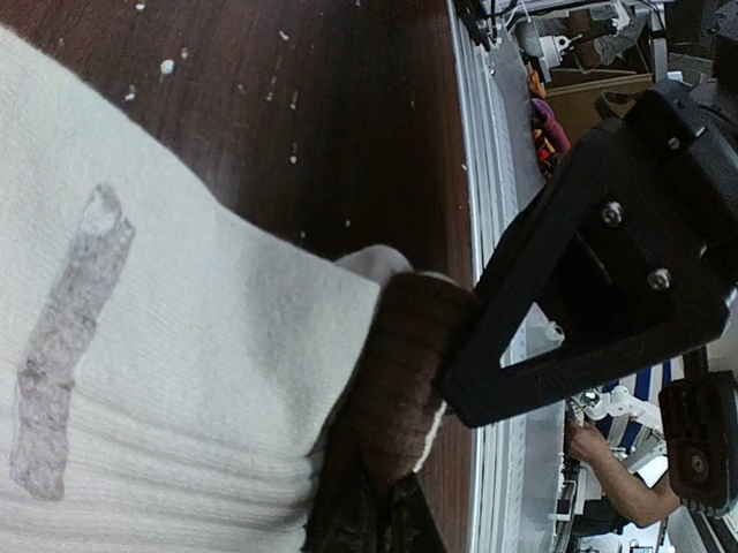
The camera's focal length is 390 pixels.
Q: Give me the depth of the spot at 115,482. In millimeters, please. A rough figure will do.
A: 48 millimeters.
Q: Estimate depth: the spot at 451,29. In millimeters, please. A rough figure will do.
A: 253 millimeters.
Q: What depth would a depth sensor at the camera report for the pale fabric at 173,346 (millimeters)? A rough figure will do.
A: 61 millimeters.
Q: Range to the spot at 150,267 (millimeters)? A rough figure will do.
A: 58 millimeters.
Q: From the viewpoint of this shot, is the spot at 152,92 under 140 millimeters away? Answer yes or no.
A: Yes.
